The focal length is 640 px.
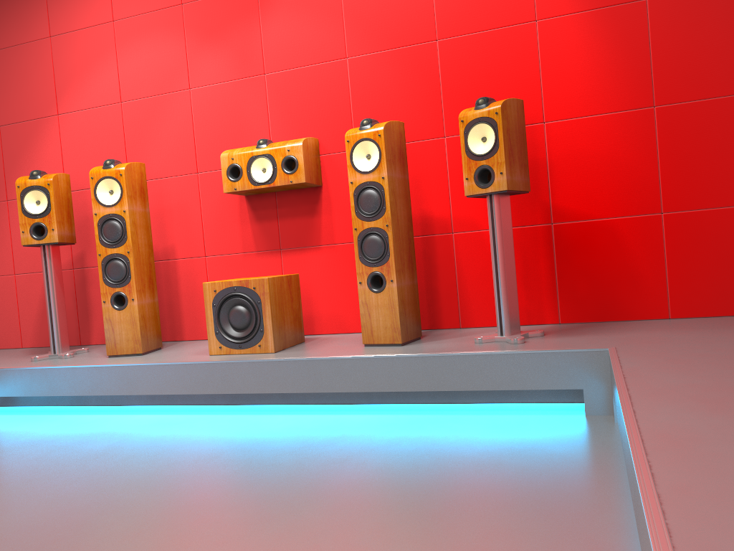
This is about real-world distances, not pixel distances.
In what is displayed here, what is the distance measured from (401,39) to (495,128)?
3.27 ft

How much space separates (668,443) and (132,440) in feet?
6.87

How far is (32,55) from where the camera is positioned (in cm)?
415

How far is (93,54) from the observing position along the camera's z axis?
13.1 feet

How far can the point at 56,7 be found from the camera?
4064 mm

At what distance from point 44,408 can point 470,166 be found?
2.59 m

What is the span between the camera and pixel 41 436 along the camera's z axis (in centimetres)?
281

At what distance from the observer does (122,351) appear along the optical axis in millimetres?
3366

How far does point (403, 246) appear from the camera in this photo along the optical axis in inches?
116

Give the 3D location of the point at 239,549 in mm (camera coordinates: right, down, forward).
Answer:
(-303, 650, 1507)

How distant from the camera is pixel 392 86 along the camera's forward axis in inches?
133

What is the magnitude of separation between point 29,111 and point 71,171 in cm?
53

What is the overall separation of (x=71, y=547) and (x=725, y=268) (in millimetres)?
2824

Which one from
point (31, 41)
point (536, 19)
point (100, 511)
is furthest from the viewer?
point (31, 41)

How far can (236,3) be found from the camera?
12.0ft

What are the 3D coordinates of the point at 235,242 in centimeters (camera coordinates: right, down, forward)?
(-77, -19, 374)

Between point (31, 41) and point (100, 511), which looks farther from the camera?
point (31, 41)

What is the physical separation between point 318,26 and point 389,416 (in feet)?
7.10

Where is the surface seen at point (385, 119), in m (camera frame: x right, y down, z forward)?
(0.10, -0.83, 3.40)

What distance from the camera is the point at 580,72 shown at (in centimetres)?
307

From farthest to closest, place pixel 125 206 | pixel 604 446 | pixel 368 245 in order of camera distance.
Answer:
1. pixel 125 206
2. pixel 368 245
3. pixel 604 446

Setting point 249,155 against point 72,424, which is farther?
point 249,155

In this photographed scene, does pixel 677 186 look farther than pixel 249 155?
No
